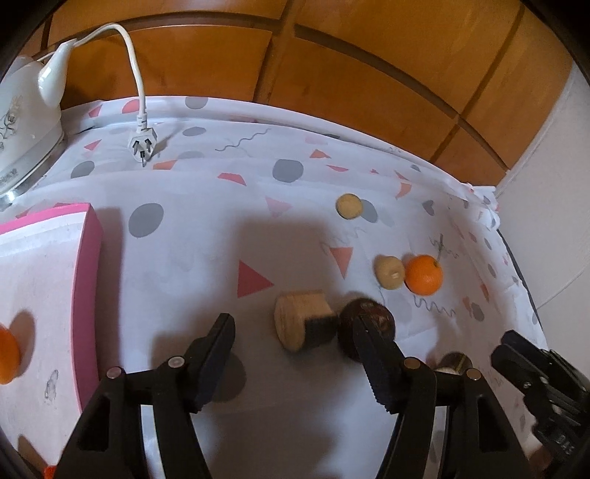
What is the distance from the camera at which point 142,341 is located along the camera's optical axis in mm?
100

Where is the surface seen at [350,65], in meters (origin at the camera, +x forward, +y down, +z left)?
(0.237, -0.280, -0.084)

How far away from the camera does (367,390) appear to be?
0.419ft

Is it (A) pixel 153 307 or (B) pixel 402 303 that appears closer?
(A) pixel 153 307

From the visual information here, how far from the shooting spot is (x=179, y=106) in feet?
0.721

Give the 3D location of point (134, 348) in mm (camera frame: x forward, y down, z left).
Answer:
(95, 51, 88)

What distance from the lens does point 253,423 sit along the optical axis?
0.096m

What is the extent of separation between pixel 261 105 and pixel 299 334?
299 mm

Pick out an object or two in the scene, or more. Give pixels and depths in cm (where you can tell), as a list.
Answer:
- dark brown round fruit (380, 317): 13.9 cm
- mandarin (424, 275): 18.4 cm
- pink box (87, 295)

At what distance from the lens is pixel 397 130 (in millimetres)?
343

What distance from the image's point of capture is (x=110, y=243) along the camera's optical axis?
4.84 inches

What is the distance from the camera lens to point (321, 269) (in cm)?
17.6

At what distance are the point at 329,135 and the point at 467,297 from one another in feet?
1.026

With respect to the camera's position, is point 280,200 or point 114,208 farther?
point 280,200

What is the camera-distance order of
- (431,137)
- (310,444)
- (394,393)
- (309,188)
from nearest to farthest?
(394,393)
(310,444)
(309,188)
(431,137)

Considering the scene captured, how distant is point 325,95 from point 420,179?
23.3 centimetres

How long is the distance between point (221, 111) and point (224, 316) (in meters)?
0.270

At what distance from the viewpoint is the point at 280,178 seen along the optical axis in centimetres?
21.4
